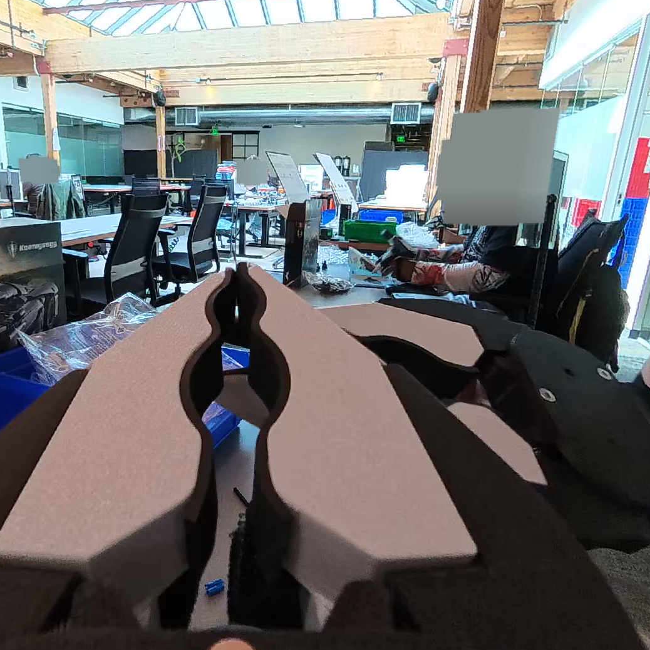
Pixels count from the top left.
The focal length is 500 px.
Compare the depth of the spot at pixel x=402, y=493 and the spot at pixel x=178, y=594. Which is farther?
spot at pixel x=178, y=594
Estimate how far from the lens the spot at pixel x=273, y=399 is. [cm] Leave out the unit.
10.3
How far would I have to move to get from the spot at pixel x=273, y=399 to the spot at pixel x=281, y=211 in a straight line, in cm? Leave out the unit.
194.0
